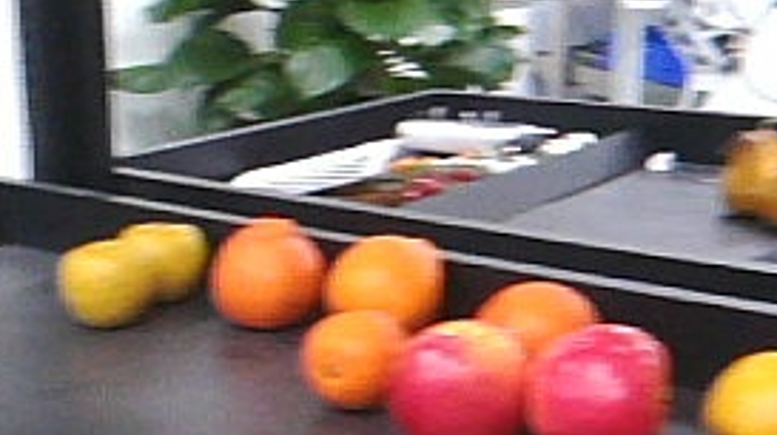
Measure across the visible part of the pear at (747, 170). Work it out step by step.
Real size ~ 9.8 cm
Edge pixels: (727, 203), (774, 128)
Size in pixels = sqrt((774 - 727)**2 + (203 - 128)**2) = 89 px
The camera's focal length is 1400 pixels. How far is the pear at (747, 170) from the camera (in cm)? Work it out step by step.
Depth = focal length * real size / size in pixels = 1400 * 9.8 / 89 = 154.2 cm
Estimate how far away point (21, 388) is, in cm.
109.4
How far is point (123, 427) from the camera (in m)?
1.010
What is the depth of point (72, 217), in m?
1.483
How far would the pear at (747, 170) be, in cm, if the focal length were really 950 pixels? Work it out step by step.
Depth = focal length * real size / size in pixels = 950 * 9.8 / 89 = 104.6 cm
